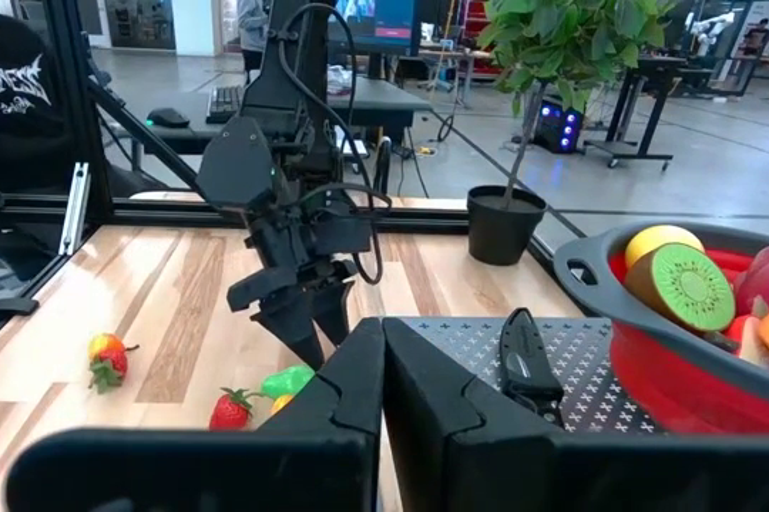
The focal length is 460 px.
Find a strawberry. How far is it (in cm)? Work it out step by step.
Position in the image: (231, 413)
Opposite edges: (216, 405), (249, 417)
Apparent span = √((249 − 216)² + (417 − 405)²) = 35 px
True span ≈ 3.0 cm
Depth = focal length × true span / apparent span = 460 × 3.0 / 35 = 39.4 cm
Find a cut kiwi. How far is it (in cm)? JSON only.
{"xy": [677, 282], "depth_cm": 23.8}
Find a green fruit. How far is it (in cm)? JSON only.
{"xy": [288, 381], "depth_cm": 45.4}
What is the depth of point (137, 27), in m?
4.764
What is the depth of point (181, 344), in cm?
51.9
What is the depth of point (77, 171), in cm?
72.4
